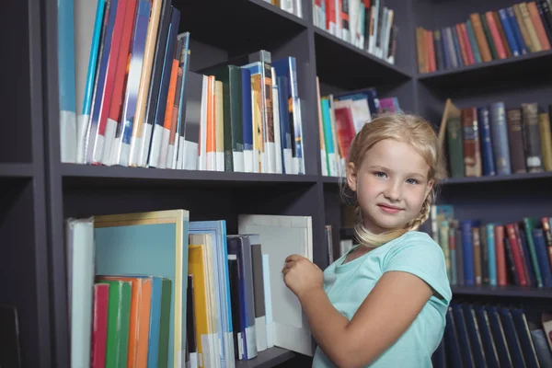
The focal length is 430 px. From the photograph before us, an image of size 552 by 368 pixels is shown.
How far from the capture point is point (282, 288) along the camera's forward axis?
48.7 inches

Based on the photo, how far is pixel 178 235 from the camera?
914 mm

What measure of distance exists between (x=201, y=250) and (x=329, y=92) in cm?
123

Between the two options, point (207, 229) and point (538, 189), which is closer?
point (207, 229)

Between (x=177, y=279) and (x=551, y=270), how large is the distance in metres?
1.56

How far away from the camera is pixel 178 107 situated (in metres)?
0.97

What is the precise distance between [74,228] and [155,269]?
0.23 metres

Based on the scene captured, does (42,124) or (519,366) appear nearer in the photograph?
(42,124)

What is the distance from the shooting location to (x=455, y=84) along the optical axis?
2152 millimetres

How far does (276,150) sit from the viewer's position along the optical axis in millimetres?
1214

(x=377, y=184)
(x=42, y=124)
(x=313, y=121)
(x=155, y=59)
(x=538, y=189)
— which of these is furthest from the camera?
(x=538, y=189)

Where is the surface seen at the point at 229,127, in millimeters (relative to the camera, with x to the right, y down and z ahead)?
(-120, -147, 1106)

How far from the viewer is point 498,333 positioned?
1.73 metres

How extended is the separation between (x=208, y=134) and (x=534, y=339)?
60.1 inches

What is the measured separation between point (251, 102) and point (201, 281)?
19.2 inches

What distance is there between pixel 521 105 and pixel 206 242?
64.5 inches

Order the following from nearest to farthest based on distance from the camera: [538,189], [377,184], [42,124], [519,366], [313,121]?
[42,124], [377,184], [313,121], [519,366], [538,189]

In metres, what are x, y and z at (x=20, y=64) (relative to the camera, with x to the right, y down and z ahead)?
(-0.42, -0.20, 0.71)

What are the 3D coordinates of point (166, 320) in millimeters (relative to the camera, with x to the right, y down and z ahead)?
(-231, 287, 897)

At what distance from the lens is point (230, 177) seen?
104cm

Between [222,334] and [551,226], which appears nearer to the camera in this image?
[222,334]

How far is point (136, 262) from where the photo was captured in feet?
3.14

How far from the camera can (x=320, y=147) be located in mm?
1408
